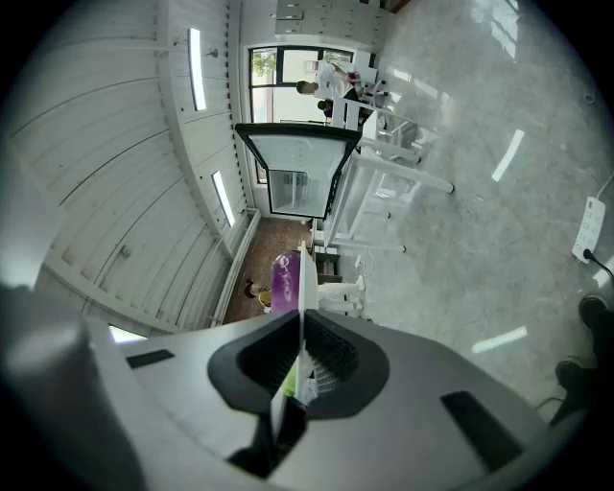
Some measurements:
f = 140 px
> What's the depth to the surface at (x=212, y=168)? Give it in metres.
2.372
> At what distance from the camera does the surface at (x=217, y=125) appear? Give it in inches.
83.0
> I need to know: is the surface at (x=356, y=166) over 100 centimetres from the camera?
No.
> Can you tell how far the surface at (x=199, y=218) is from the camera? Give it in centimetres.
228.5
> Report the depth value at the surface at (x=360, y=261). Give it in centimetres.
227.5
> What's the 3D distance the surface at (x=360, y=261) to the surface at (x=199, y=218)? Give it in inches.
115.9
